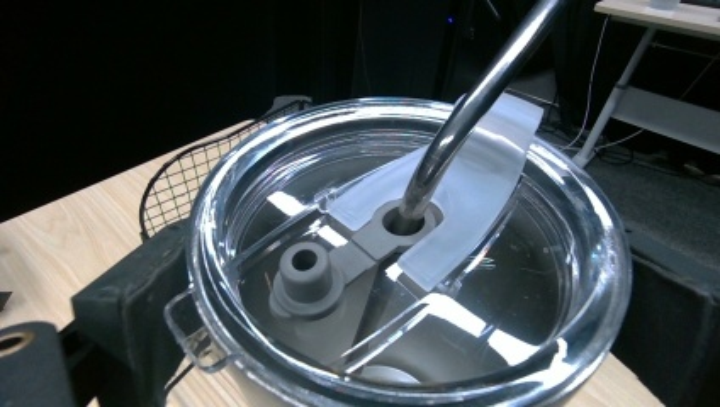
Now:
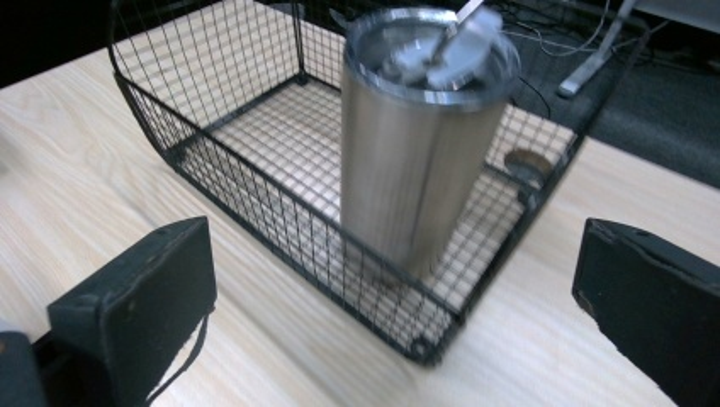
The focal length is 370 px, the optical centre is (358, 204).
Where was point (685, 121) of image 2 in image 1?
[668, 221]
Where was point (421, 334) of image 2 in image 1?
out of view
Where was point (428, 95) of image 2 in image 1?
moved
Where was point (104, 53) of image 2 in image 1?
[128, 175]
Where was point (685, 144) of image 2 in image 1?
[670, 245]
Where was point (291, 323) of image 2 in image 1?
out of view
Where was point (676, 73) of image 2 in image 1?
[656, 174]
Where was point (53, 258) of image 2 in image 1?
out of view
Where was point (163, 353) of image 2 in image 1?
on the gripper
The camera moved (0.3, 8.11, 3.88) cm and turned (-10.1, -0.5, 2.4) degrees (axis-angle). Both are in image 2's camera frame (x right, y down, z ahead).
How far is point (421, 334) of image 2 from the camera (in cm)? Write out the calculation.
In image 1: out of view, so can't triangulate
Depth by eye ≈ 26.0 cm
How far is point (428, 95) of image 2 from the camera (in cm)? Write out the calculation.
In image 1: it moved, so can't triangulate
Depth by eye ≈ 15.6 cm
